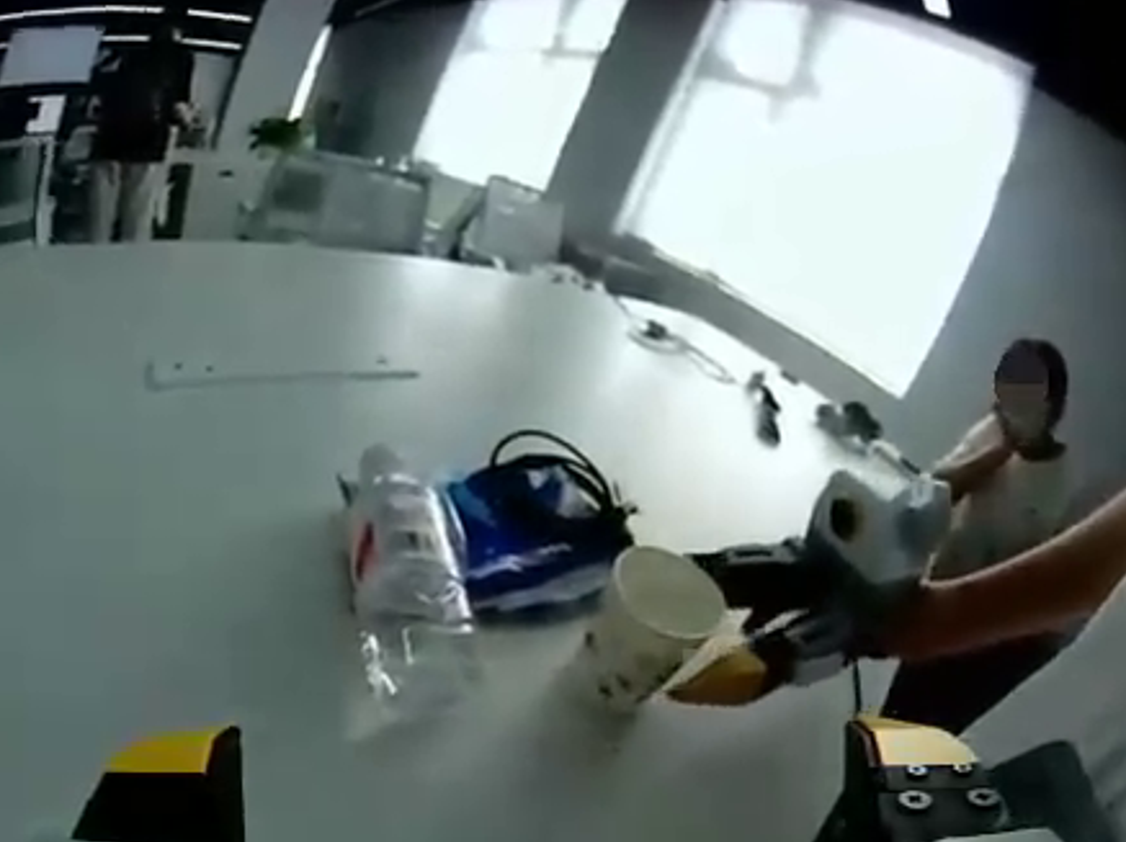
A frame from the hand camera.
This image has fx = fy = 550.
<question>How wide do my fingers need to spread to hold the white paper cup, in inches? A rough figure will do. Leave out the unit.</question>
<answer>2</answer>
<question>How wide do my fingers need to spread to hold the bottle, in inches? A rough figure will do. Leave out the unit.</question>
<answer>2</answer>
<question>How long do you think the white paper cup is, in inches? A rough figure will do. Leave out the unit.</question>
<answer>4</answer>
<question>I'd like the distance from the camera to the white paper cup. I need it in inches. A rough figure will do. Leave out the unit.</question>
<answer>11</answer>
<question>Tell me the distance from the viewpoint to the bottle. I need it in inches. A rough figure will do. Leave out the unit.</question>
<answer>10</answer>
